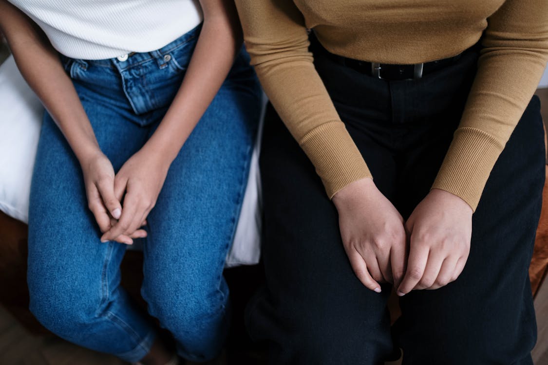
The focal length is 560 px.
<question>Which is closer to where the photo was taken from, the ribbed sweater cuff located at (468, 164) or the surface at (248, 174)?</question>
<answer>the ribbed sweater cuff located at (468, 164)</answer>
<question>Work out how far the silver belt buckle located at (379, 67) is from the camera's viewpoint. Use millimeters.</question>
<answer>727 millimetres</answer>
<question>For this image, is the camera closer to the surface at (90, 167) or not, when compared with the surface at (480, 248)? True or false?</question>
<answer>false</answer>
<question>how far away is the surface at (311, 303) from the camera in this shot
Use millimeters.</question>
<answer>661 millimetres</answer>
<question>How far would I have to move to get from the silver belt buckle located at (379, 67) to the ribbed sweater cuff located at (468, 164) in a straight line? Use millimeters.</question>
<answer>171 millimetres</answer>
